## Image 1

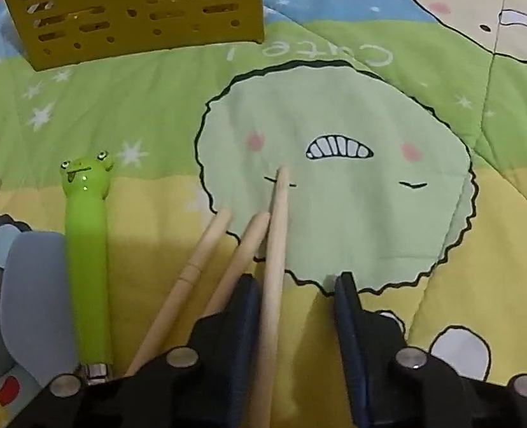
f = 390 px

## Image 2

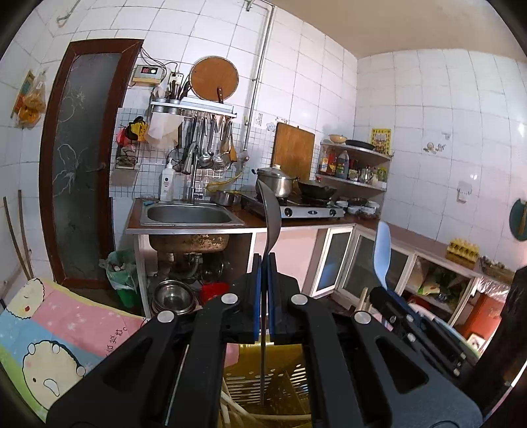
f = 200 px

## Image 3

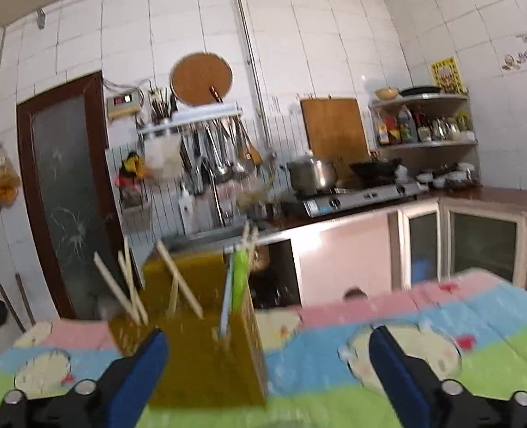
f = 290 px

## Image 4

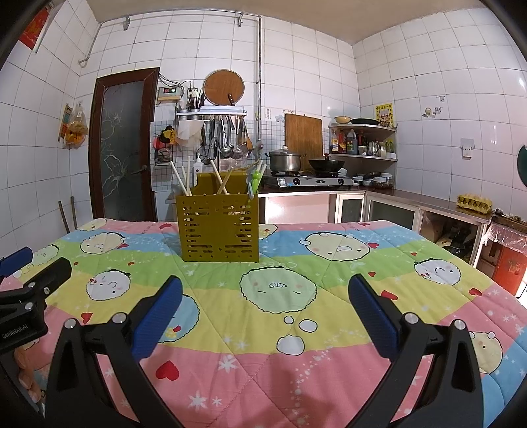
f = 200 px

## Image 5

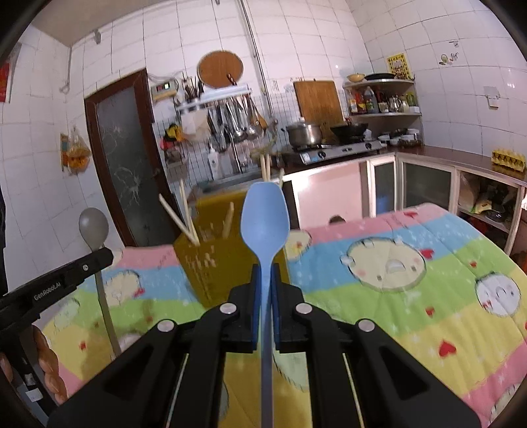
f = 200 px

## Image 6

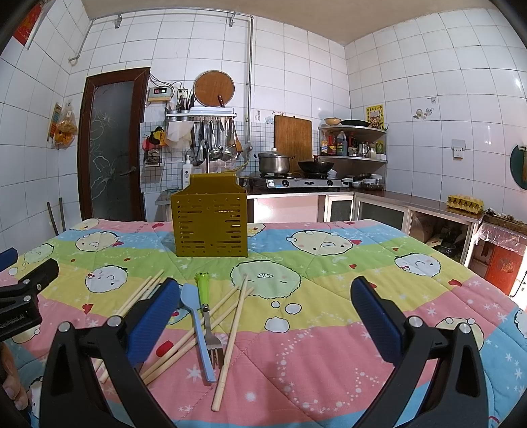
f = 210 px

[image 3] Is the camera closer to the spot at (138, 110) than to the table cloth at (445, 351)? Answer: No
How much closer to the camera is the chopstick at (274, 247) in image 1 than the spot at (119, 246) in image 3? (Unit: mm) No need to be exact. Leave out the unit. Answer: 1403
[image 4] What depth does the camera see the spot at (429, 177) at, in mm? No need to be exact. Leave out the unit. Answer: 1408
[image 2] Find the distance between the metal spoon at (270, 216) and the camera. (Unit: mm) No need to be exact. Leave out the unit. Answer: 139
